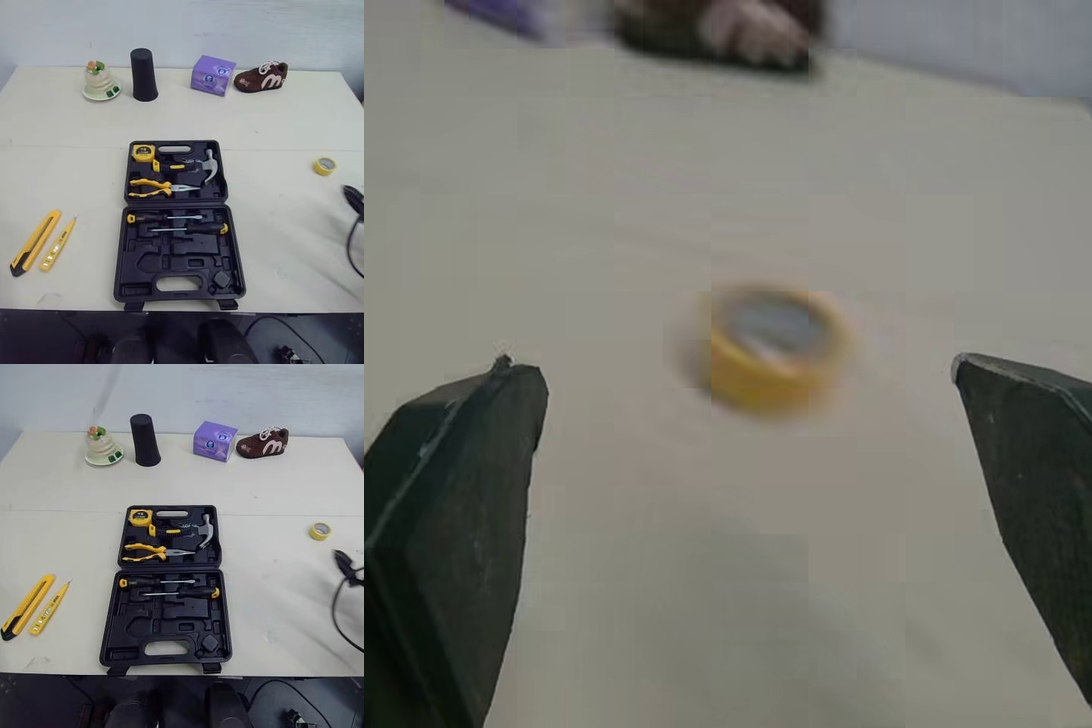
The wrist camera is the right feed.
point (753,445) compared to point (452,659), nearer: point (452,659)
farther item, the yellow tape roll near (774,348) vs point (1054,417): the yellow tape roll near (774,348)
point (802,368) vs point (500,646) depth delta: 121 millimetres
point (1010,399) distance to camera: 84 millimetres
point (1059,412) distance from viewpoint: 73 millimetres
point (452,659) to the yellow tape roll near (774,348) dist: 154 millimetres
